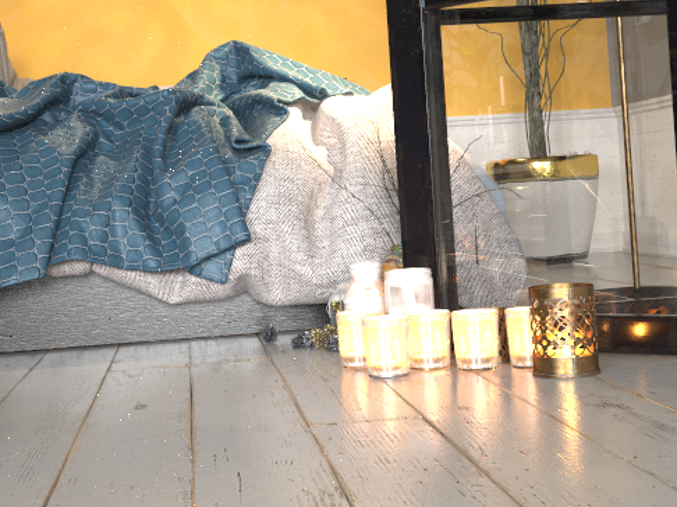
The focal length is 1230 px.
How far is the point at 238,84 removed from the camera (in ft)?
10.8

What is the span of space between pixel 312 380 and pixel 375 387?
151 mm

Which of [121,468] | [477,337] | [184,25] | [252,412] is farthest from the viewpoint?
[184,25]

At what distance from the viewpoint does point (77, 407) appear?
1.96m

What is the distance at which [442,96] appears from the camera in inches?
90.3

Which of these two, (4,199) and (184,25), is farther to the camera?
(184,25)

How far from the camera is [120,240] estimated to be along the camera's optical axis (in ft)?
8.71

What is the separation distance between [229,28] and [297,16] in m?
0.28

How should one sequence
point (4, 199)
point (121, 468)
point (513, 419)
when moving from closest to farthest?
1. point (121, 468)
2. point (513, 419)
3. point (4, 199)

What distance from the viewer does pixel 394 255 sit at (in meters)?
2.54

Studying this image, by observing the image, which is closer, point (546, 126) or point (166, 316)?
point (546, 126)

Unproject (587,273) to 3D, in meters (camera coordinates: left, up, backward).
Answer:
(-0.43, -0.03, -2.14)

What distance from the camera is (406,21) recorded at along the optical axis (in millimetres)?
2316

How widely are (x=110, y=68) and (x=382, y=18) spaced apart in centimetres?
112

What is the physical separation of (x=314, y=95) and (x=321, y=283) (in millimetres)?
670

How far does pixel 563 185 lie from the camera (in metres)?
2.15

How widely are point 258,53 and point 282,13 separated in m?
1.79

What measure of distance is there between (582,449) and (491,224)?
0.86 m

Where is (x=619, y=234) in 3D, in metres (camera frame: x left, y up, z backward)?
(-0.48, 0.03, -2.09)

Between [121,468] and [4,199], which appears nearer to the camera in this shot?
[121,468]

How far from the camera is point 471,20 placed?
224 cm

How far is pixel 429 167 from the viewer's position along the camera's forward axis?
7.57 feet

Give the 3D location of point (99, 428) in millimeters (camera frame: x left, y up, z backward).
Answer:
(338, -246, -1760)
